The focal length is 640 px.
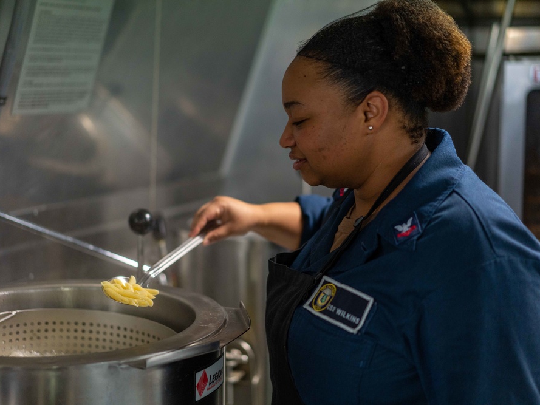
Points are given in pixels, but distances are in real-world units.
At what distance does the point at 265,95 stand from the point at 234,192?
38 centimetres

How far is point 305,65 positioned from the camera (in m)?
0.92

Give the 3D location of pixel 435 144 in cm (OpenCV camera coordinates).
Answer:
(25, -9, 98)

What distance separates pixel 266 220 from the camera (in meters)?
1.43

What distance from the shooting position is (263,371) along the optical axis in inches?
73.3

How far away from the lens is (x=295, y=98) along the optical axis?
92cm

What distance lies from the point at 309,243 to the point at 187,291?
24 cm

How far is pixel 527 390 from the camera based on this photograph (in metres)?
0.79

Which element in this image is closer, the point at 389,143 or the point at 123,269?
the point at 389,143

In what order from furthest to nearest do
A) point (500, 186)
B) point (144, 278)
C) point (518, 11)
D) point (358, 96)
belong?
point (518, 11) → point (500, 186) → point (144, 278) → point (358, 96)

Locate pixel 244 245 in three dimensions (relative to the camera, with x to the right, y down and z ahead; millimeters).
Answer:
(-73, 122, 1825)

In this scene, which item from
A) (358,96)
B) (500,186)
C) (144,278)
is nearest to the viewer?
(358,96)

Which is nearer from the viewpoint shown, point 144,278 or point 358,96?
point 358,96

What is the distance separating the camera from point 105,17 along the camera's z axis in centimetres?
155

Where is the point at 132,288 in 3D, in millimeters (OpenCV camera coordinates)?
(-227, 141, 1049)

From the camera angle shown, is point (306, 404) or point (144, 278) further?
point (144, 278)

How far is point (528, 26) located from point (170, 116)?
1.29 metres

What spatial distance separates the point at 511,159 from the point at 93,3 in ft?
3.82

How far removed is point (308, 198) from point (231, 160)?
1.09 meters

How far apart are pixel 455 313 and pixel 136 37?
4.12 feet

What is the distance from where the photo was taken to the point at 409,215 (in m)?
0.86

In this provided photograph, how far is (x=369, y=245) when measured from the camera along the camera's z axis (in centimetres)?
89

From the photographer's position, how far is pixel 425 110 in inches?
37.3
